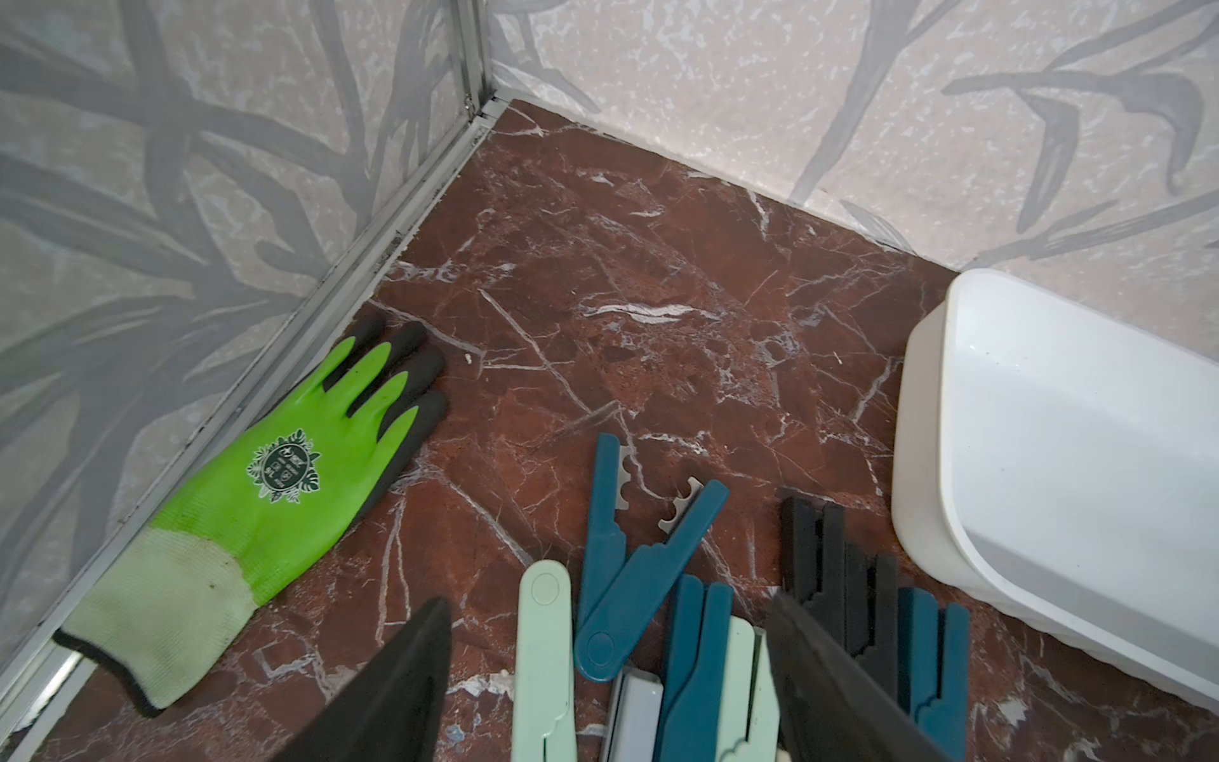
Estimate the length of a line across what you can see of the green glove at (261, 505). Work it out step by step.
Real size ≈ 9.1 cm
Edges: (214, 458), (316, 560)
Size in pixels = √((316 − 214)² + (560 − 458)²) = 144 px
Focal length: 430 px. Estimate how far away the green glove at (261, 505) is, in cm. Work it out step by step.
Distance = focal length × real size ÷ size in pixels = 430 × 9.1 ÷ 144 = 27.2 cm
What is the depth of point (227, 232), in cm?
30.8
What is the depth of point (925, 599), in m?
0.291
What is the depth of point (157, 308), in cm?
28.3
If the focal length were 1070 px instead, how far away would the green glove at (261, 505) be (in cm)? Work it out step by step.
Distance = focal length × real size ÷ size in pixels = 1070 × 9.1 ÷ 144 = 67.6 cm
